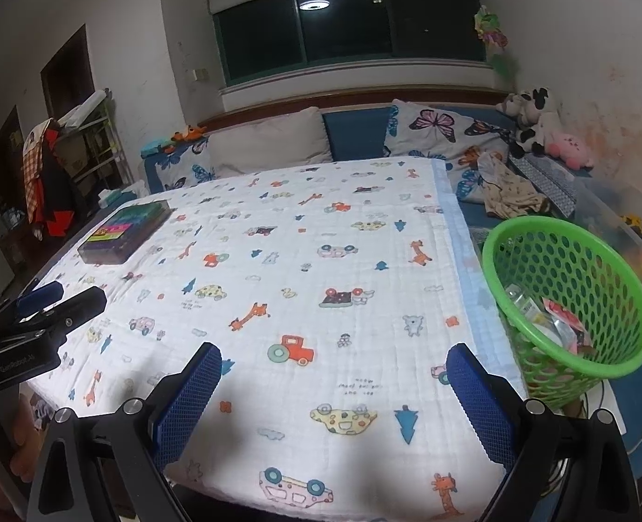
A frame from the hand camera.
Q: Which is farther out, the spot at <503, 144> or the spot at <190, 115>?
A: the spot at <190, 115>
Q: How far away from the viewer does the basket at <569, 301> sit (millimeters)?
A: approx. 343 mm
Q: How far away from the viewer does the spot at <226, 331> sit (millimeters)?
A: approx. 294 mm
